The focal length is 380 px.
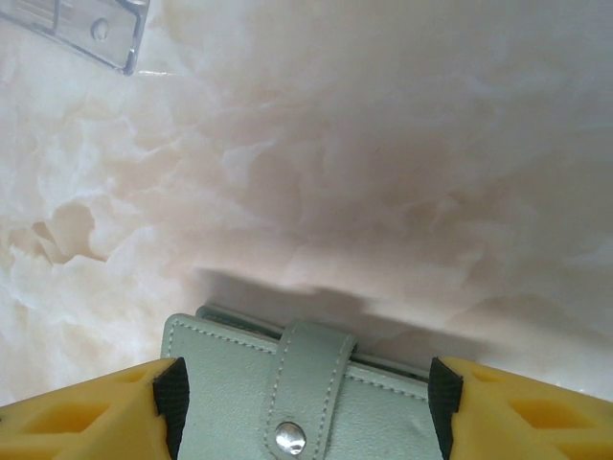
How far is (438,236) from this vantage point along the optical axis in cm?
11.2

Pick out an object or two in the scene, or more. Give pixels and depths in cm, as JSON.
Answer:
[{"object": "card holder", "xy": [315, 403], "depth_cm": 11.1}]

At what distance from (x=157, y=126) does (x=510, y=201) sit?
12.3 centimetres

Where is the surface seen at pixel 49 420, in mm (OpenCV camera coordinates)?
(-46, 33, 67)

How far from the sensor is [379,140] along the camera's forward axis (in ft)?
0.372

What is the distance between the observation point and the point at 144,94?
141 mm

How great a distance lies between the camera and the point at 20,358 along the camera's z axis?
0.196m

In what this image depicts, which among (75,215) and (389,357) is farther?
(75,215)

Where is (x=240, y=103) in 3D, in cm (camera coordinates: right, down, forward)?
(-2.2, -4.4, 12.8)

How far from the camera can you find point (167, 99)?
13.8 cm

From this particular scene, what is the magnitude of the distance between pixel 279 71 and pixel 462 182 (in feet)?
0.219

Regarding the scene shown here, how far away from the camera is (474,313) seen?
0.112 m

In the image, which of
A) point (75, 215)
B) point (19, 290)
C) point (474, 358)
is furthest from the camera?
point (19, 290)

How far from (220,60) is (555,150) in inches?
4.17

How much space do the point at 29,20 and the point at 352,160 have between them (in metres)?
0.150

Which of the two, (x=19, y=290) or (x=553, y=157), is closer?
(x=553, y=157)

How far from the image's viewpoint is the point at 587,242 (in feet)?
0.324

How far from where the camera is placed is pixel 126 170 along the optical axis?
0.150m
